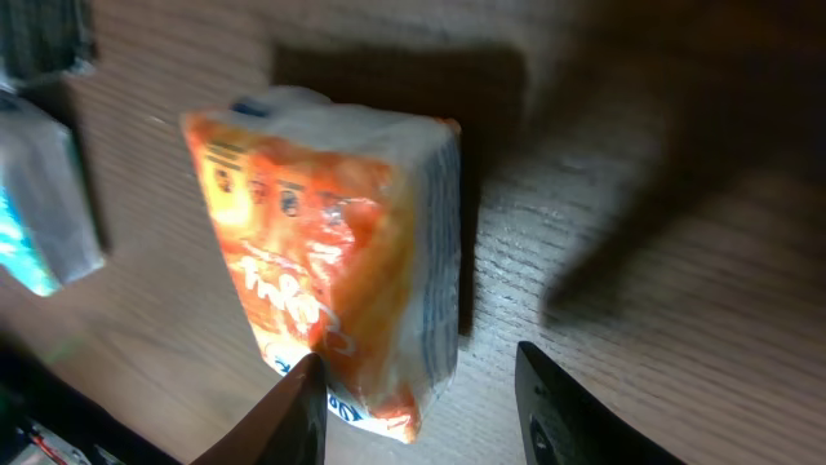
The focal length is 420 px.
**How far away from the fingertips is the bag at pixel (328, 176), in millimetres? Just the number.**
53

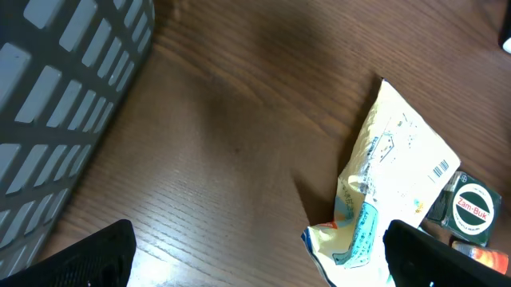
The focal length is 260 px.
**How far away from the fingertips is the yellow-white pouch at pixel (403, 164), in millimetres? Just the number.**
210

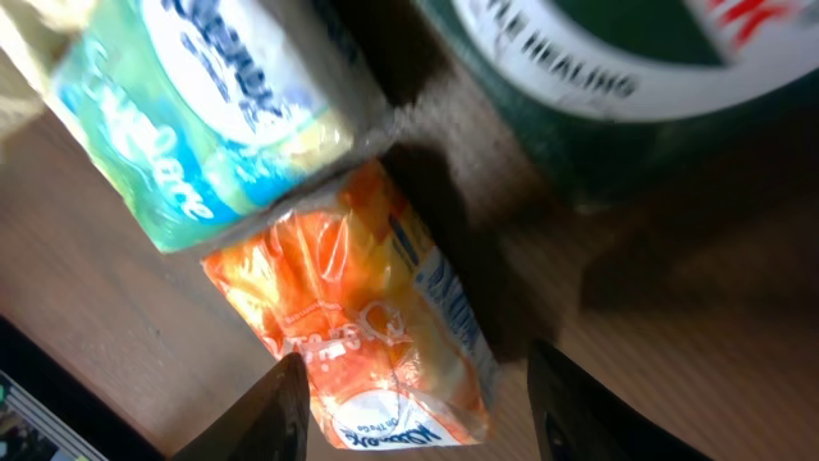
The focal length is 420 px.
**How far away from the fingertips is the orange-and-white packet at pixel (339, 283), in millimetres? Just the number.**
27

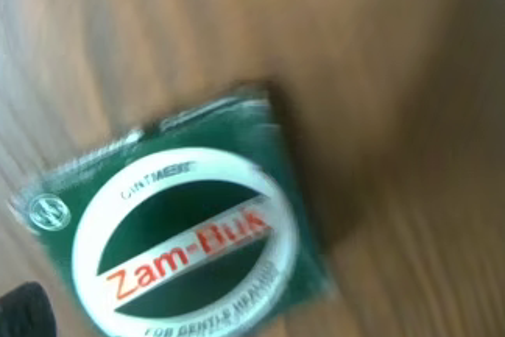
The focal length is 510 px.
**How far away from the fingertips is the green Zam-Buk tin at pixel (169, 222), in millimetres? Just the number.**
43

